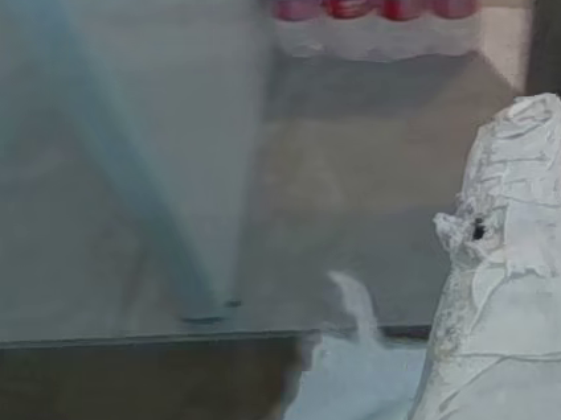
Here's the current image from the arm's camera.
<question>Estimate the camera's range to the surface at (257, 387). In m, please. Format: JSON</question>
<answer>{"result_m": 0.831}</answer>
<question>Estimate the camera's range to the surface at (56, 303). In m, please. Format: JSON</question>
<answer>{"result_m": 0.936}</answer>
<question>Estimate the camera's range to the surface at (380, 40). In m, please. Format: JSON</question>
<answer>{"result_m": 1.025}</answer>
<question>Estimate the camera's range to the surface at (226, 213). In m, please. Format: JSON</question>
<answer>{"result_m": 0.891}</answer>
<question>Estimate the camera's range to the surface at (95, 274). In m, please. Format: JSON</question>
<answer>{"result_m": 0.950}</answer>
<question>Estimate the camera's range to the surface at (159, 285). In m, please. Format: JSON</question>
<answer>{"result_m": 0.924}</answer>
